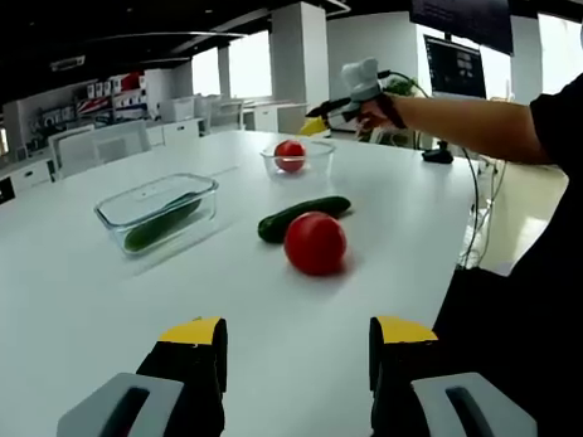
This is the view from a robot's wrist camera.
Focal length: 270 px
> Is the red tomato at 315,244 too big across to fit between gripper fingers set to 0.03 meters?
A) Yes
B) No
A
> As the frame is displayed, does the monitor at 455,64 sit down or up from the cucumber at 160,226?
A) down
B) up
B
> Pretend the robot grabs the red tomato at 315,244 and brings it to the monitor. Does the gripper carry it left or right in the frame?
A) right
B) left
A
